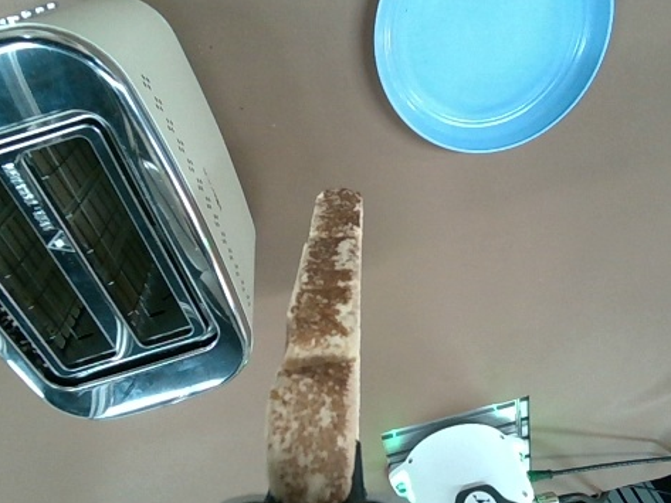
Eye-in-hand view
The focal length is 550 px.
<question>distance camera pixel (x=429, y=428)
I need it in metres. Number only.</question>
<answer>0.697</answer>
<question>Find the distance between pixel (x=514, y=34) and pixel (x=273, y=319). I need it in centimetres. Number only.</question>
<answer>35.5</answer>
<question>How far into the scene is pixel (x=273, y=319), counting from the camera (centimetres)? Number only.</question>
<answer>58.1</answer>
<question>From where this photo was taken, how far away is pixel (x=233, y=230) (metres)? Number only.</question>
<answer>0.396</answer>
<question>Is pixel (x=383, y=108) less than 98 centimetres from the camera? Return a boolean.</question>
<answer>true</answer>
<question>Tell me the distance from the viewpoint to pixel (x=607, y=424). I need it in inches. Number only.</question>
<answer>29.2</answer>
